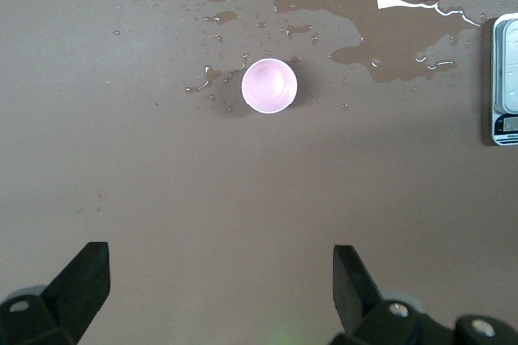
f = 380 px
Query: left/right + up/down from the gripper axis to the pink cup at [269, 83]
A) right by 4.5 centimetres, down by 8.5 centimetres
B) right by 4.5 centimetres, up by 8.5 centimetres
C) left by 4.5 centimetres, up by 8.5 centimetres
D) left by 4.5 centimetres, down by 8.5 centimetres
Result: B
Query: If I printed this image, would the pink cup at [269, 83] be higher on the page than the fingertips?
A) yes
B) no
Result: A
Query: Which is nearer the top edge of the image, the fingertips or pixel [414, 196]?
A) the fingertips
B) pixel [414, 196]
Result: B
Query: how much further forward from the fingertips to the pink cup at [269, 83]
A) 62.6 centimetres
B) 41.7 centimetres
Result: B
